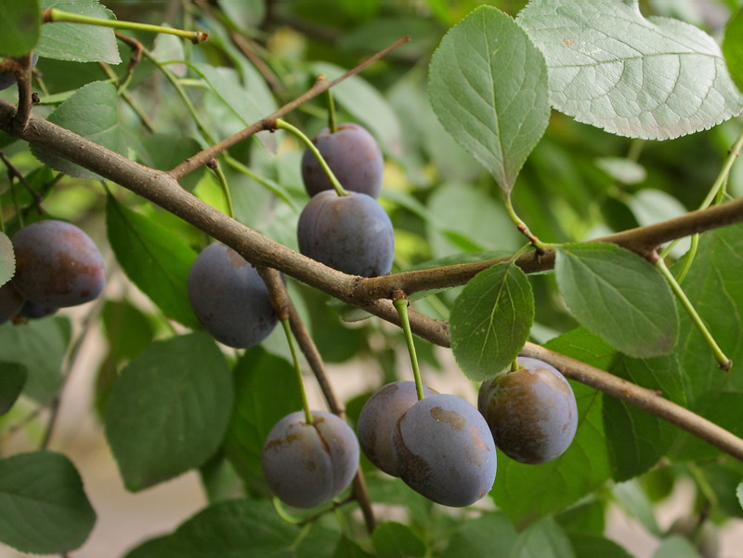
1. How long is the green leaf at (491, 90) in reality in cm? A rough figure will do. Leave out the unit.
6
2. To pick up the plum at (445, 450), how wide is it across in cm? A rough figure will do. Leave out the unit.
3
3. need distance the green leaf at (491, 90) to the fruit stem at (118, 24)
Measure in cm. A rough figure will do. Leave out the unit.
11
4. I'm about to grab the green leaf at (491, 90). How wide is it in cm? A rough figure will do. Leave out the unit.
4
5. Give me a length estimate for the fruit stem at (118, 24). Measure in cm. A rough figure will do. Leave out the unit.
4
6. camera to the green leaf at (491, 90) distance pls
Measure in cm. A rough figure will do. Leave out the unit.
35
